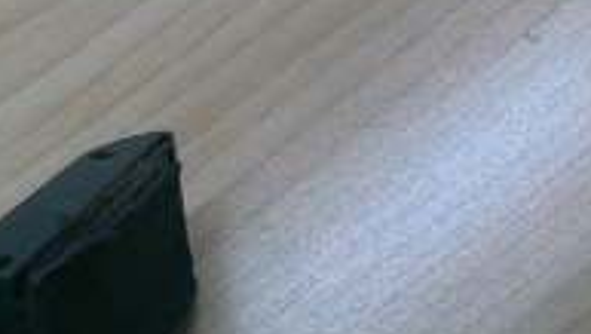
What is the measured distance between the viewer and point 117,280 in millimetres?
78

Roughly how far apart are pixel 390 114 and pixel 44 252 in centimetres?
6.1

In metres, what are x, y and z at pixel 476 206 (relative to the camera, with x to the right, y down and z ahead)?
(0.029, 0.006, 0.103)

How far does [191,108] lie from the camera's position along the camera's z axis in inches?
4.66

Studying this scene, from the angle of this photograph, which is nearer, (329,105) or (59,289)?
(59,289)

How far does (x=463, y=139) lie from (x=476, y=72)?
14 millimetres

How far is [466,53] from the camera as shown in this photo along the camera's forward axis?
0.378 ft

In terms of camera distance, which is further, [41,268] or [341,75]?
[341,75]

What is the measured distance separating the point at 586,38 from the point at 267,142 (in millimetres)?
59

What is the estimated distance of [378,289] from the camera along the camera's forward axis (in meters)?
0.100

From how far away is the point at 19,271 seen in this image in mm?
67

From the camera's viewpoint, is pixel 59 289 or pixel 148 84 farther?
pixel 148 84

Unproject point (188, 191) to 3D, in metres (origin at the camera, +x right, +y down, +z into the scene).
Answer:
(-0.017, 0.004, 0.112)

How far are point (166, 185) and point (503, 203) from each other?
0.167 ft

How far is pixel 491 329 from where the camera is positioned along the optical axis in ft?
0.309

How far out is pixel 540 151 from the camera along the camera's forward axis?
10.5 centimetres

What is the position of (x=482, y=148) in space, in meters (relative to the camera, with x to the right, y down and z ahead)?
(0.031, -0.003, 0.107)

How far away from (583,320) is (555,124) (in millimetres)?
33

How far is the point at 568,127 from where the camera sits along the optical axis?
10.6 cm

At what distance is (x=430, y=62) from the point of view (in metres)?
0.115
